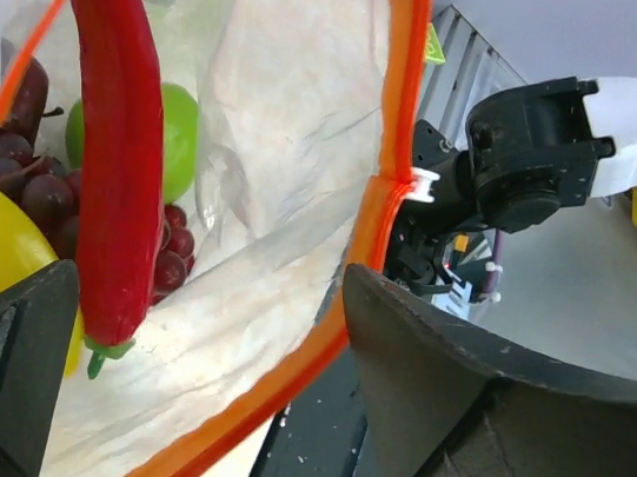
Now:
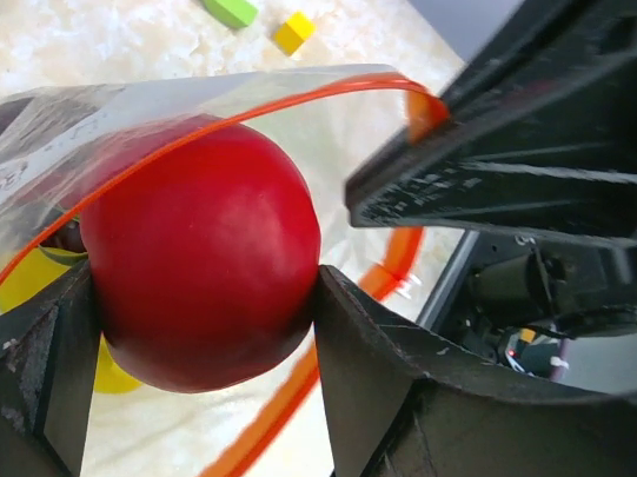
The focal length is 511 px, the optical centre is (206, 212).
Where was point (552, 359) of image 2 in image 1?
[487, 265]
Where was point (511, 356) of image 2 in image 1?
[447, 268]
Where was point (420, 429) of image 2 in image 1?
on the gripper
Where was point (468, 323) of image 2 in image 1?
[401, 237]
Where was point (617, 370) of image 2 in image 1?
[547, 268]
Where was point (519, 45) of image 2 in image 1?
moved
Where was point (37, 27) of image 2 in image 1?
out of view
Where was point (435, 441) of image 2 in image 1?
on the gripper
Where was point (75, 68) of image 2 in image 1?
out of view
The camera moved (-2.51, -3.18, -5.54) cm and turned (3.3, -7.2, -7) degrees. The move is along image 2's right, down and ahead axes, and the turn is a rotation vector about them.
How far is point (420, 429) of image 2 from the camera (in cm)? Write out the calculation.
Match in image 1: it moves with the camera, so can't triangulate
Depth ≈ 7.0 cm
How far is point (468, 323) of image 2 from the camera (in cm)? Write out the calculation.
Match in image 1: (401, 237)
Lens distortion: small
With the camera's turn undone = (401, 237) rotated by (-3.3, 7.2, 7) degrees = (473, 298)
Disparity in y = 298 - 323 = -25 px
Pixels from centre = 298 - 212 = 86 px
Depth = (focal length * move down - pixels from centre * move ahead) / disparity = (511 * (-3.18) - 86 * (-5.54)) / (-25) = (-1624.98 - (-476.44)) / (-25) = -1148.54 / (-25) = 45.9 cm
